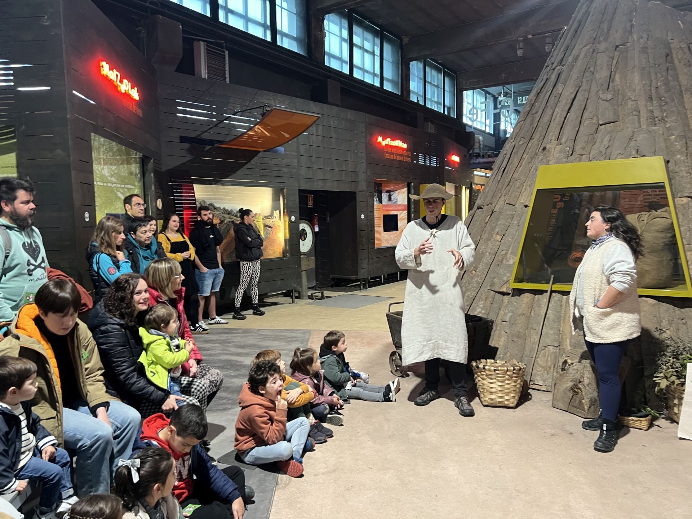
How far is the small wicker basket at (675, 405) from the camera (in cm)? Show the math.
Edge pixels: (679, 383), (674, 421)
True size ≈ 29.7 cm
Size in the image = √((679 - 674)² + (421 - 383)²) = 38 px
Focal length ≈ 520 px
Distance = focal length · true size / size in the image = 520 · 29.7 / 38 = 406.4 cm
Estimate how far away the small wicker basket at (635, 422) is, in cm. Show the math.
Edge pixels: (619, 421), (652, 419)
True size ≈ 25.0 cm
Size in the image = √((652 - 619)² + (421 - 419)²) = 33 px
Distance = focal length · true size / size in the image = 520 · 25.0 / 33 = 393.9 cm
